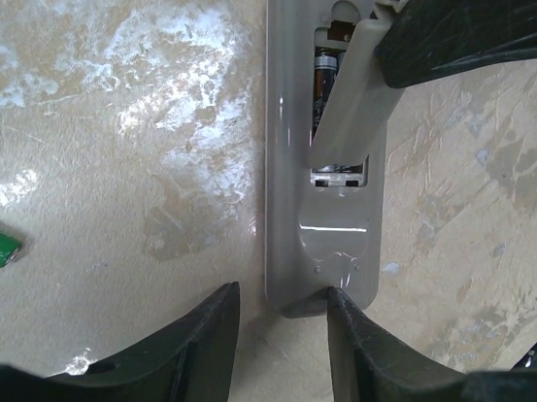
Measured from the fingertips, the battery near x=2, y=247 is 9.6 cm away.
